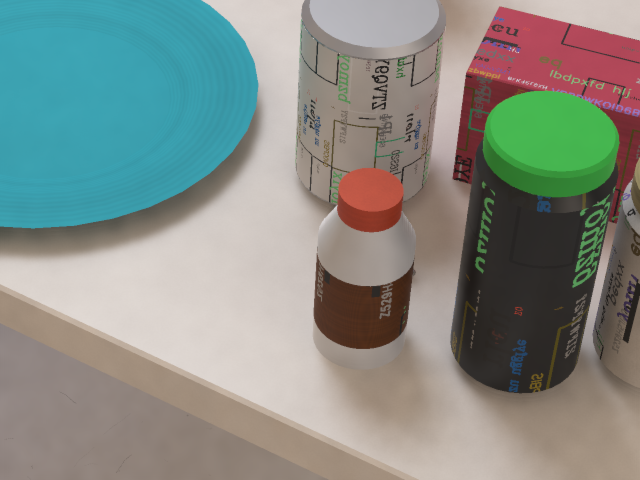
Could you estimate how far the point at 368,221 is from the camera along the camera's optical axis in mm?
765

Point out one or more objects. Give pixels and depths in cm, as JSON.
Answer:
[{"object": "can", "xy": [367, 90], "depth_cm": 84.4}]

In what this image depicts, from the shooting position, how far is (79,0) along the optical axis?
3.332ft

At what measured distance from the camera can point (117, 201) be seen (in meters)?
0.884

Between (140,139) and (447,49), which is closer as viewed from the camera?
(140,139)

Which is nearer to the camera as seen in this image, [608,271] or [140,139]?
[608,271]

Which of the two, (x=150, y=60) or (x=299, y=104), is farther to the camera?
(x=150, y=60)

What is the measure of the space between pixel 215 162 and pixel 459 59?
0.184 meters

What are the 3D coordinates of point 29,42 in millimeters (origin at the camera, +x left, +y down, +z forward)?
(172, -117, 994)

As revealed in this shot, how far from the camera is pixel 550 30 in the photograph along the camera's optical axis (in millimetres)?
904

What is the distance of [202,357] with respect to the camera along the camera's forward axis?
825mm

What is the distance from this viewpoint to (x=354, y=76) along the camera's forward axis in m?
0.839

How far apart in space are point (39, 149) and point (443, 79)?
0.241 m

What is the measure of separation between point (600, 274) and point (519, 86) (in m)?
0.107

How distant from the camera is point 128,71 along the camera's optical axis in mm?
978

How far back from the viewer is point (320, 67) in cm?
84.8

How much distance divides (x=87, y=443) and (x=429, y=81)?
3.335ft

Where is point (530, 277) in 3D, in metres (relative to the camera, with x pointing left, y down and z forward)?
(-0.094, 0.017, 0.754)
